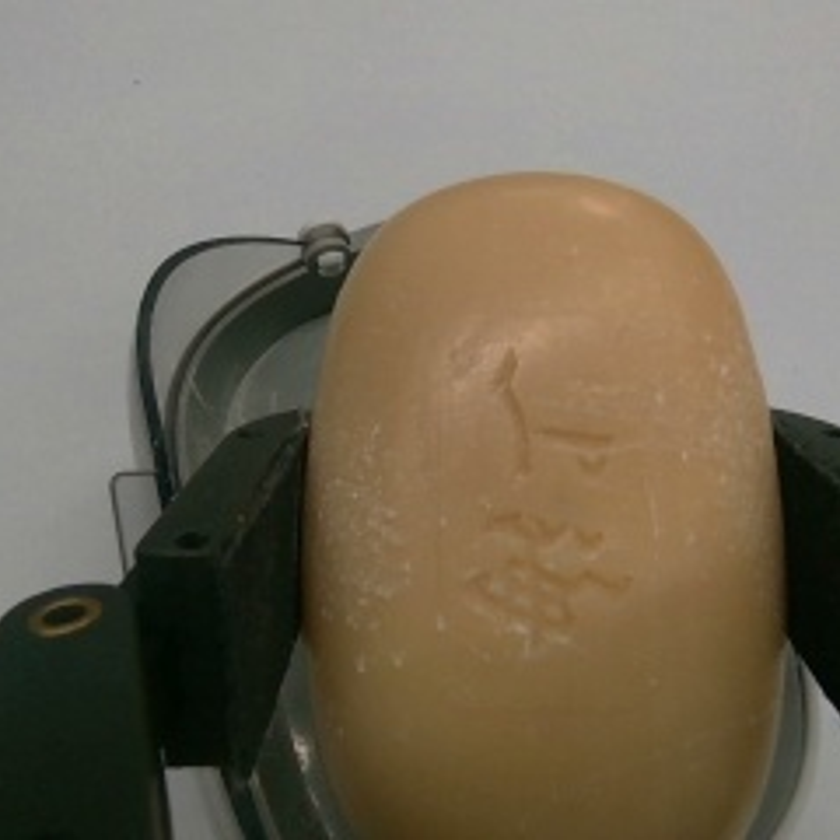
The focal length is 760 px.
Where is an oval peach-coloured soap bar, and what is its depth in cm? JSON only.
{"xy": [540, 561], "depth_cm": 7.5}
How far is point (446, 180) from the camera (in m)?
0.228
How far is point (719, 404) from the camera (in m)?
0.082
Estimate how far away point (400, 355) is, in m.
0.083
